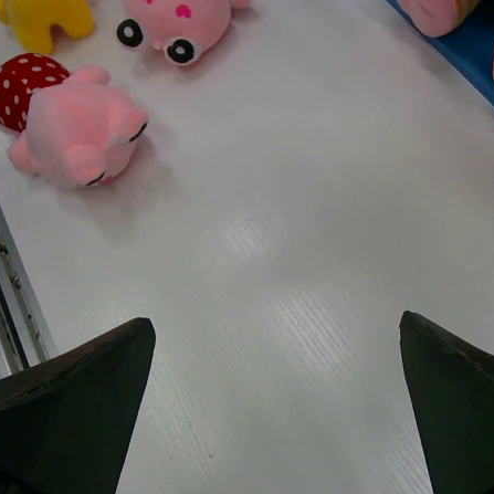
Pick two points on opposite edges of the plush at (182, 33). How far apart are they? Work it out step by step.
Actual size ≈ 11.5 cm
Endpoints: (117, 33), (223, 33)
Size in the image = 223 - 117 = 106 px
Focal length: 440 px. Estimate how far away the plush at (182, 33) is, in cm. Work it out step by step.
Distance = focal length * actual size / size in the image = 440 * 11.5 / 106 = 47.7 cm
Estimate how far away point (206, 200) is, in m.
0.430
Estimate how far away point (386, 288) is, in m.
0.371
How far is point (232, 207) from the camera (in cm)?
42.3
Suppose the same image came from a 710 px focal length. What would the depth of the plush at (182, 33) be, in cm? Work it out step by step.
Distance = focal length * actual size / size in the image = 710 * 11.5 / 106 = 77.0 cm
